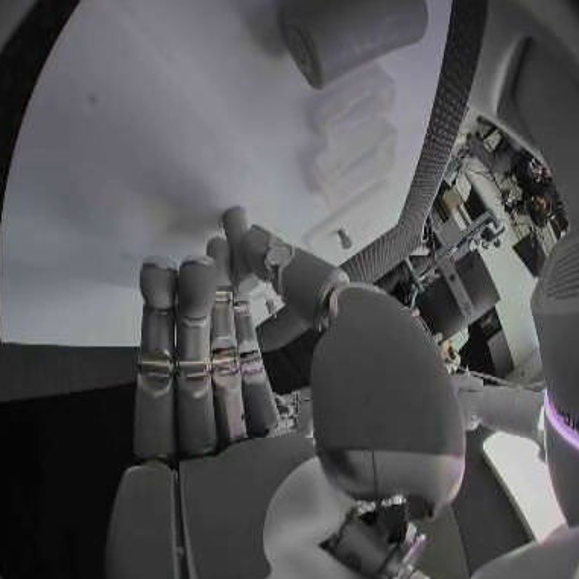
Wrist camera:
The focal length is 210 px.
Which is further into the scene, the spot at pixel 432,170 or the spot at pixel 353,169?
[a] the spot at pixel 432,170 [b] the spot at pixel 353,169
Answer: a
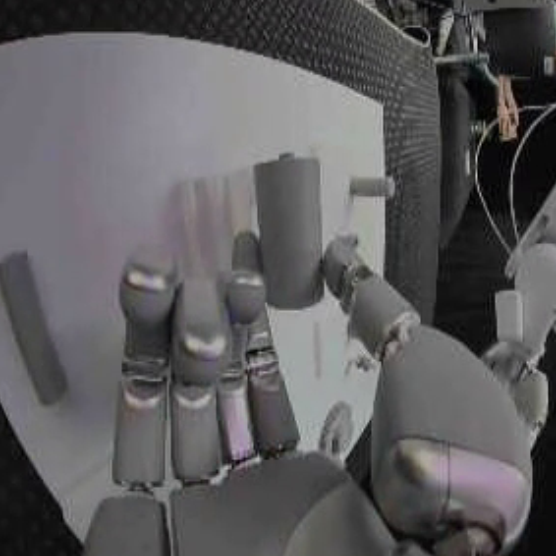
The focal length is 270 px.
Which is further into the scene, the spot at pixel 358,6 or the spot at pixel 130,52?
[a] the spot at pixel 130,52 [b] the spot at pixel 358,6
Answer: b
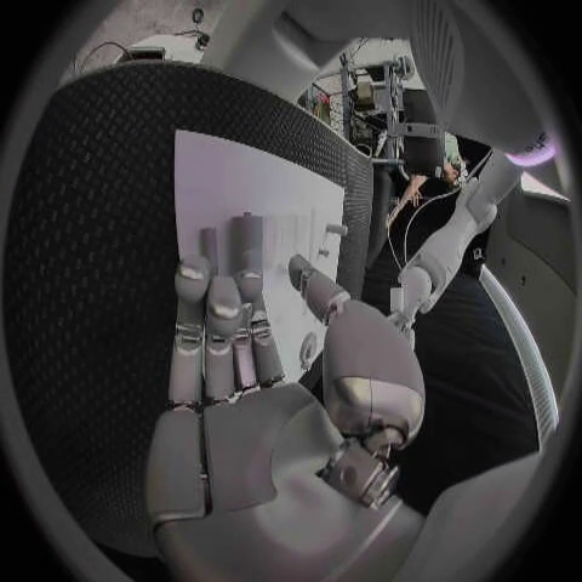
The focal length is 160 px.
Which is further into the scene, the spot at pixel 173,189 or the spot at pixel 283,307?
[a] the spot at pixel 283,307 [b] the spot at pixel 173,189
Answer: a
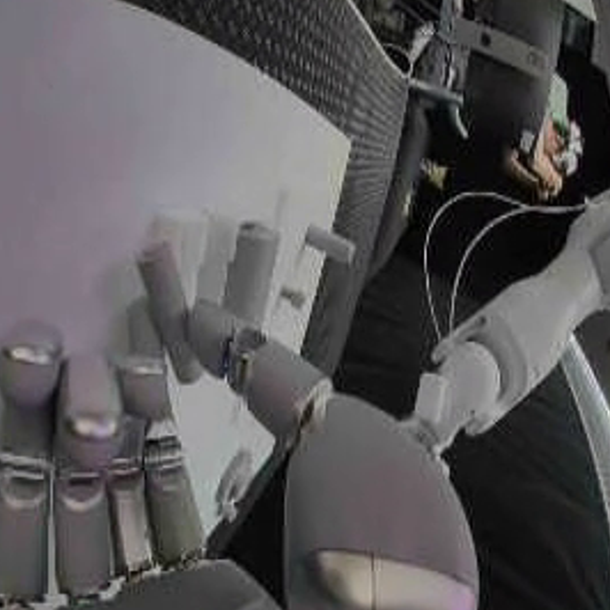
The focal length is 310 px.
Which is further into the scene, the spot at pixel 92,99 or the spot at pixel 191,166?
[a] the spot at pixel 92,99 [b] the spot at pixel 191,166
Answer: b
